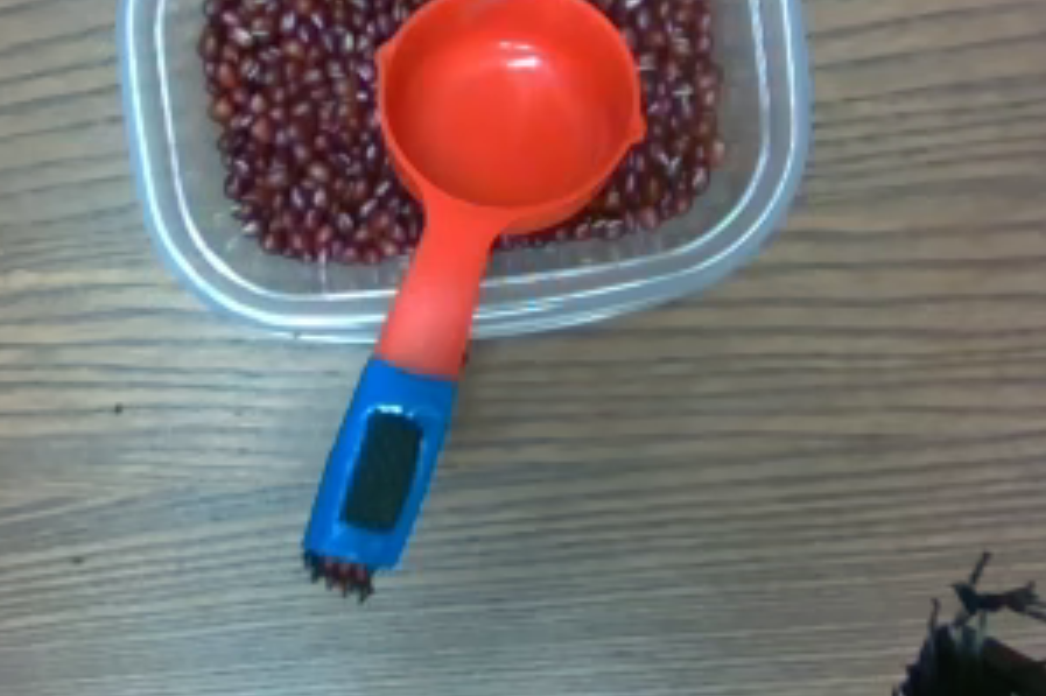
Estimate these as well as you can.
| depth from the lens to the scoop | 286 mm. |
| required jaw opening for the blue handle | 23 mm. |
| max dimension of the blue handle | 43 mm. |
